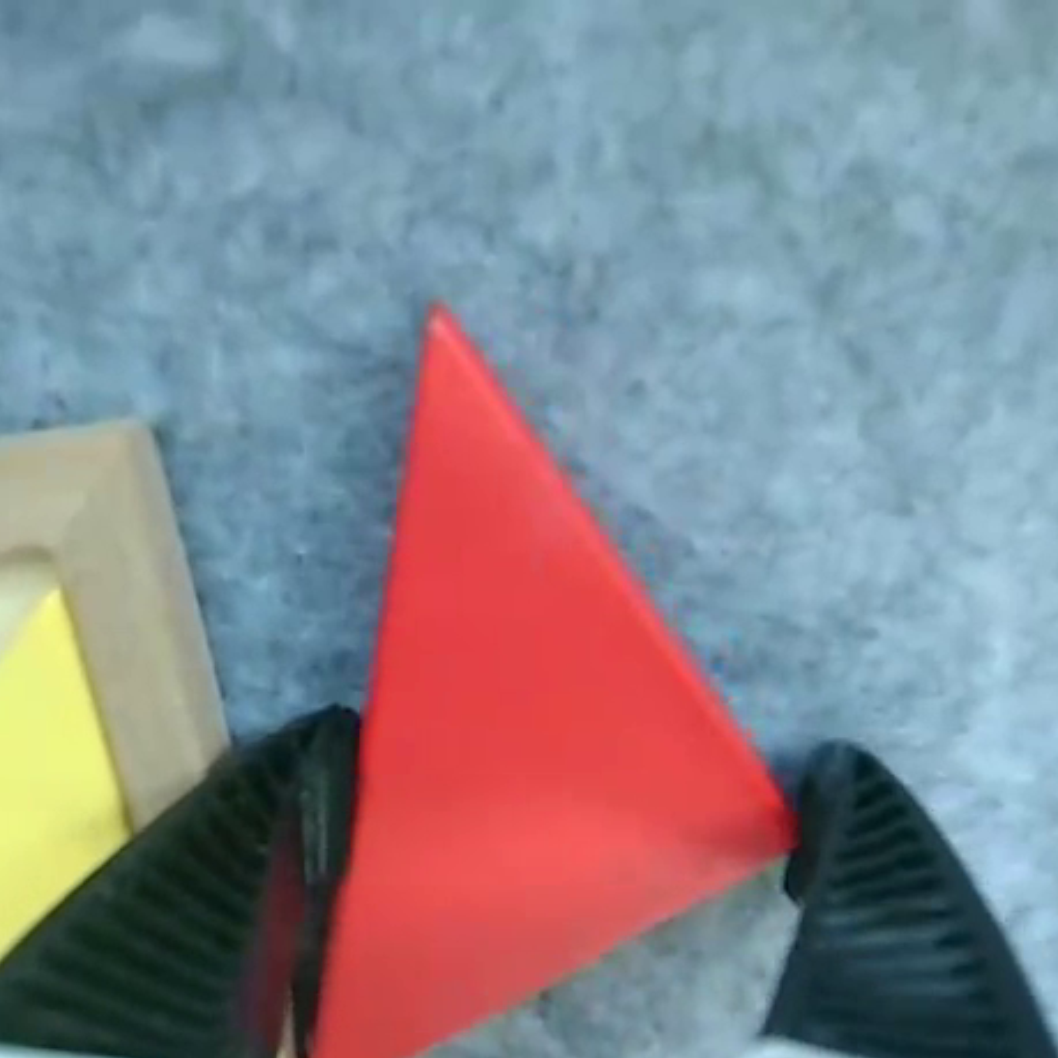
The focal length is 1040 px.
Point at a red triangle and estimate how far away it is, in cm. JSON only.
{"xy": [561, 789], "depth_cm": 10.7}
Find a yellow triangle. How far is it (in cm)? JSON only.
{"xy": [8, 824], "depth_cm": 11.1}
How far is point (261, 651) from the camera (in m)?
0.114
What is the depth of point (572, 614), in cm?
10.1
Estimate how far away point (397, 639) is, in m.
0.103
